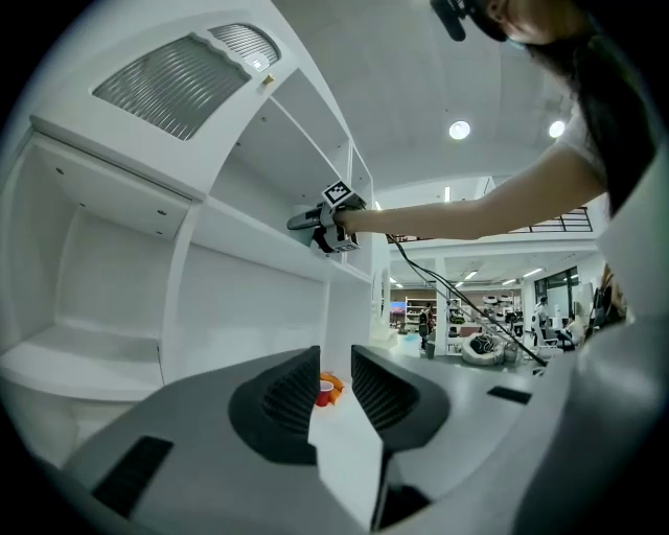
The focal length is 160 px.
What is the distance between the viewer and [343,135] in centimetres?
61.0

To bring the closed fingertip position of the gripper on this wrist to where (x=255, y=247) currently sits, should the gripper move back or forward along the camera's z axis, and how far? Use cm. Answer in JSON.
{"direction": "forward", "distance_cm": 23.1}

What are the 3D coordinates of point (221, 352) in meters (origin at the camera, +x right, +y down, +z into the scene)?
(-0.328, 0.245, 0.365)

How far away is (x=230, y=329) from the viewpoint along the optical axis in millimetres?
402

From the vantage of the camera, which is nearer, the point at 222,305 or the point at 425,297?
the point at 222,305

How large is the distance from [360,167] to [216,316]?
925mm

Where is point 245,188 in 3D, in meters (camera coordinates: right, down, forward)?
(-0.298, -0.264, 0.451)

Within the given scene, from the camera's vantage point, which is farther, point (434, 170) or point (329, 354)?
point (434, 170)

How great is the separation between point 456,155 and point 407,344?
5325 mm

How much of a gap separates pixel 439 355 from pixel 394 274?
2995mm

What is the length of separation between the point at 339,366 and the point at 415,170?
5.52 m

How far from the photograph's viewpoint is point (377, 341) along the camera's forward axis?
1370 millimetres

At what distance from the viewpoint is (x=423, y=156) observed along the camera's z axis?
12.560 feet

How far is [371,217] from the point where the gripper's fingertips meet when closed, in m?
0.28

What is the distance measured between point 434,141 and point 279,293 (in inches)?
214.85

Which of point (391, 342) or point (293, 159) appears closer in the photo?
point (293, 159)

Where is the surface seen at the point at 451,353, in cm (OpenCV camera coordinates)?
(300.7, 223.2, 325.2)

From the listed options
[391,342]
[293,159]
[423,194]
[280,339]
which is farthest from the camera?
[423,194]

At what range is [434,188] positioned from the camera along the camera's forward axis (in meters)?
4.58

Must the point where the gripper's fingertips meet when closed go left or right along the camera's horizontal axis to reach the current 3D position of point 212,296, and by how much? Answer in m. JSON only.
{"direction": "left", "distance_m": 0.344}

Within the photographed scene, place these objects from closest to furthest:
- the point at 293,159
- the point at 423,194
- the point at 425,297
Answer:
the point at 293,159 → the point at 423,194 → the point at 425,297

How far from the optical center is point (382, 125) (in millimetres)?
3294

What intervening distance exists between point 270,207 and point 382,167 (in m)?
5.24

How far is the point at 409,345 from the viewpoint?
1395mm

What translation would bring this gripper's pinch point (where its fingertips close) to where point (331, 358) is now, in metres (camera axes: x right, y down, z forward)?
(-0.023, 0.418, 0.639)

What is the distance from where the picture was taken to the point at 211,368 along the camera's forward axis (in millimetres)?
331

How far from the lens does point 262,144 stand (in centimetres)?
37.8
